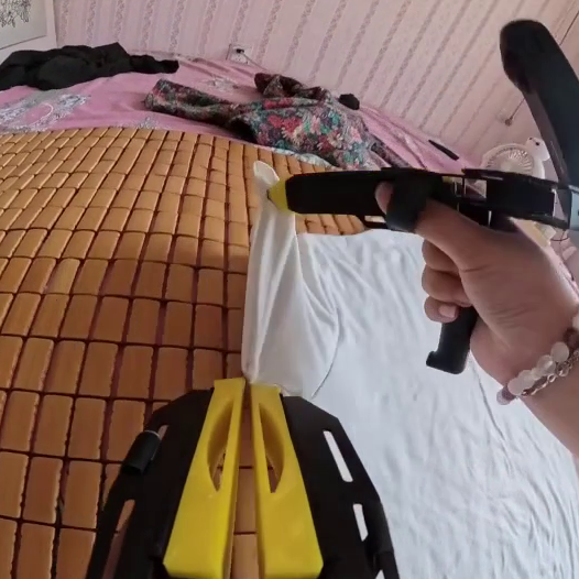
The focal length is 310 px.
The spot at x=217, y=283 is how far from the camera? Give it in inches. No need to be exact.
Somewhere near 11 inches.
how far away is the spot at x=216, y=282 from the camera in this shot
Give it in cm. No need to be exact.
28 centimetres from the camera.
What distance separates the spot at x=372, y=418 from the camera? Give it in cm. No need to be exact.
Close to 24 centimetres.
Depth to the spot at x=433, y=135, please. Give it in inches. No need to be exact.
The spot at x=433, y=135 sits about 69 inches away.
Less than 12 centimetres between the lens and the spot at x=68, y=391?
no
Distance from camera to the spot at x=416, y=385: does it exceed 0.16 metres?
yes
